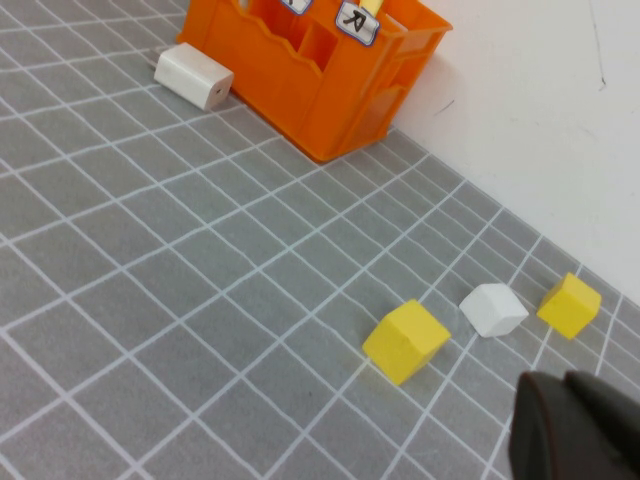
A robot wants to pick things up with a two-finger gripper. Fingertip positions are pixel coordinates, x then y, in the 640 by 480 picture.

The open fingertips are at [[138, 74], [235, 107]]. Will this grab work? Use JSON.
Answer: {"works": false, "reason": "blocked"}

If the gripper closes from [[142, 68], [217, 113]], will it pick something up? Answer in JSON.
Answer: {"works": true}

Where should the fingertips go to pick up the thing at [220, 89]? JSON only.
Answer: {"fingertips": [[147, 70], [216, 109]]}

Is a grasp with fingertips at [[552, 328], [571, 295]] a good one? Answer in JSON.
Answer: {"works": true}

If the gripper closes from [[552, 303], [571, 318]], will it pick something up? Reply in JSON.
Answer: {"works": false, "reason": "too_narrow"}

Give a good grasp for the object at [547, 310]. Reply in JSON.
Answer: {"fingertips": [[533, 290], [590, 331]]}

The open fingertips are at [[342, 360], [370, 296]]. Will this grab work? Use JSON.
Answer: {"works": false, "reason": "slips"}

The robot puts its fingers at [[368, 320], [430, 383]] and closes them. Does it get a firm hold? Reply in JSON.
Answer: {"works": true}

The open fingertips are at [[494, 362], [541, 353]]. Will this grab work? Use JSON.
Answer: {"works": false, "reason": "misses"}

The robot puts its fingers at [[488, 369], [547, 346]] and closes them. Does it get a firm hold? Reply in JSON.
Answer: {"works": false, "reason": "misses"}

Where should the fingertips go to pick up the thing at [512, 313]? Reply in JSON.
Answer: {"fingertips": [[467, 287], [515, 347]]}

